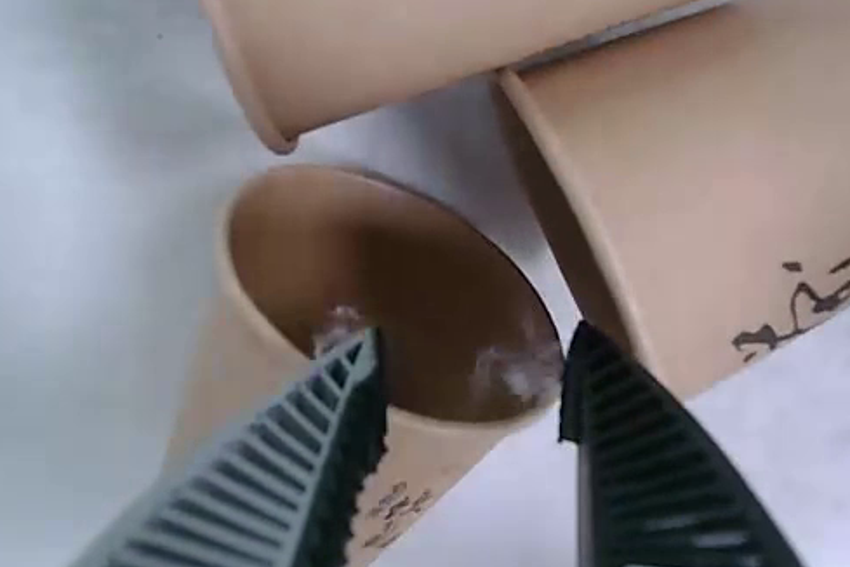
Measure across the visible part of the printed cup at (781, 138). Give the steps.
True size ≈ 5.6 cm
Edges: (738, 2), (836, 310)
Size in the image = √((836 - 738)² + (310 - 2)²) = 323 px
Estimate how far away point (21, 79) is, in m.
0.17
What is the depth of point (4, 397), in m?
0.21
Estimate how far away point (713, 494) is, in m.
0.09
